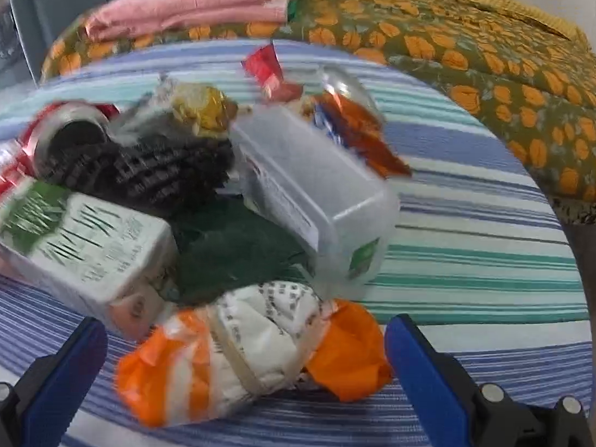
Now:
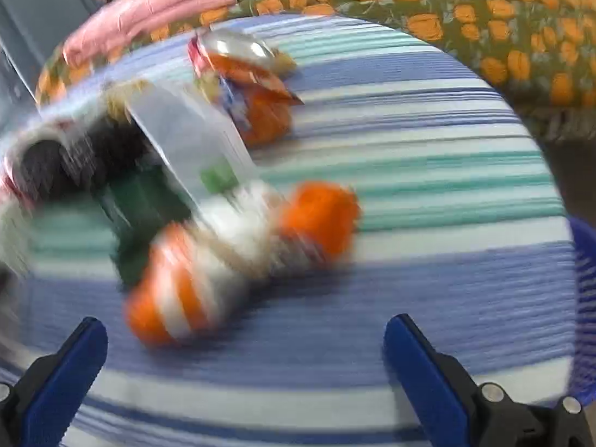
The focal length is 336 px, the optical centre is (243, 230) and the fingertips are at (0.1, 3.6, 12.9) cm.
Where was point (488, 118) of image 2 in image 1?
[538, 221]
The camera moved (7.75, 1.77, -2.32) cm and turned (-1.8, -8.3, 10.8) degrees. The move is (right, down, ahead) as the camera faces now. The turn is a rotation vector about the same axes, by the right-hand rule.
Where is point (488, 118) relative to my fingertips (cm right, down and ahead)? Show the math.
Same point in image 1: (538, 221)
Lens distortion: too large to triangulate
Estimated depth ~ 16.4 cm
Right of the camera ~ 15.7 cm
Down from the camera ~ -7.1 cm
From the fingertips = (right, down, depth) - fingertips = (15.7, -7.1, 16.4) - (0.1, 3.6, 12.9) = (15.6, -10.7, 3.5) cm
Would the fingertips close on that exact spot? no
